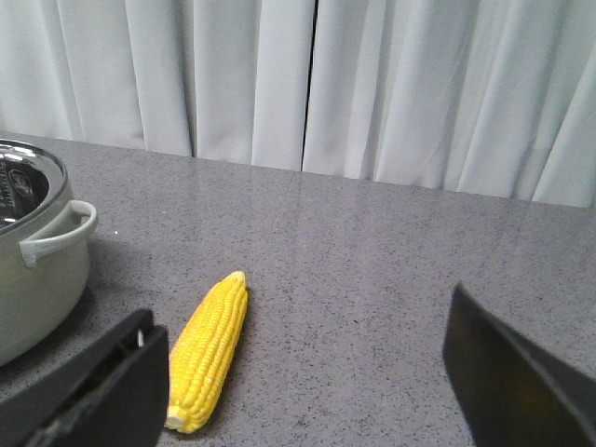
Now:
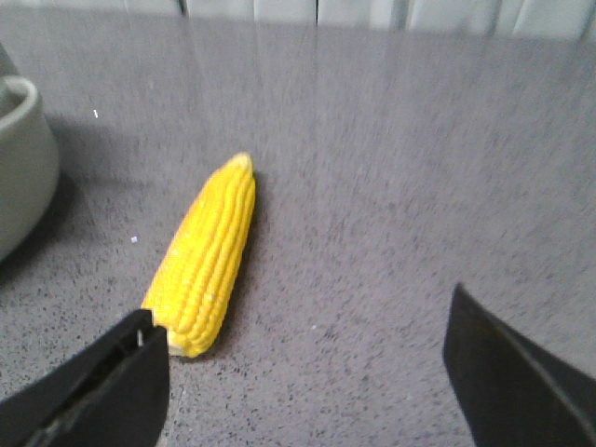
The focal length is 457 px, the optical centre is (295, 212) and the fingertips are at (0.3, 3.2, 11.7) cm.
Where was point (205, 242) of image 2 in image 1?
[207, 337]
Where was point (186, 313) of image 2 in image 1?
[191, 390]
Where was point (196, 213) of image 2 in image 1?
[201, 314]
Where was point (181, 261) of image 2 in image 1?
[188, 349]
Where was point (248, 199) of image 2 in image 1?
[242, 306]
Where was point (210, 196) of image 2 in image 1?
[213, 301]
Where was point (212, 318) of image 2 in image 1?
[210, 398]
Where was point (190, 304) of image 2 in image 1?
[194, 383]
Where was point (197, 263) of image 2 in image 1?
[201, 352]
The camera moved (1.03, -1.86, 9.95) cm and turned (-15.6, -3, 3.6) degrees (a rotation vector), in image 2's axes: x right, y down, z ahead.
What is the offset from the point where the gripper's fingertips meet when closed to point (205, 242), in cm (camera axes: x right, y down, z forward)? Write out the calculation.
Match in image 1: (207, 337)
Lens distortion: small
With the camera's turn undone = (207, 337) rotated by (15.6, 3, -3.6) degrees = (238, 213)
Disparity in x = 238 - 205 = 33 px
Pixels from centre = 238 - 295 = -57 px
Depth = (focal length * move right - pixels from centre * move ahead) / disparity = (457 * 1.03 - (-57) * 9.95) / 33 = (470.71 - (-567.15)) / 33 = 1037.86 / 33 = 31.5 cm
Right of the camera = (x - centre x) * depth / focal length = (205 - 295) * 31.5 / 457 = -6.2 cm
Down from the camera = (y - centre y) * depth / focal length = (242 - 212) * 31.5 / 457 = 2.1 cm
From the fingertips = (right, down, depth) - fingertips = (-6.2, 2.1, 31.5) - (0.3, 3.2, 11.7) = (-6.5, -1.1, 19.8) cm
Between the fingers? no
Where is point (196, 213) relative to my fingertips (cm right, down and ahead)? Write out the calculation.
Match in image 1: (201, 314)
Lens distortion: small
With the camera's turn undone = (201, 314) rotated by (15.6, 3, -3.6) degrees = (230, 192)
Disparity in x = 230 - 196 = 34 px
Pixels from centre = 230 - 295 = -65 px
Depth = (focal length * move right - pixels from centre * move ahead) / disparity = (457 * 1.03 - (-65) * 9.95) / 34 = (470.71 - (-646.75)) / 34 = 1117.46 / 34 = 32.9 cm
Right of the camera = (x - centre x) * depth / focal length = (196 - 295) * 32.9 / 457 = -7.1 cm
Down from the camera = (y - centre y) * depth / focal length = (213 - 212) * 32.9 / 457 = 0.1 cm
From the fingertips = (right, down, depth) - fingertips = (-7.1, 0.1, 32.9) - (0.3, 3.2, 11.7) = (-7.4, -3.1, 21.2) cm
Between the fingers? no
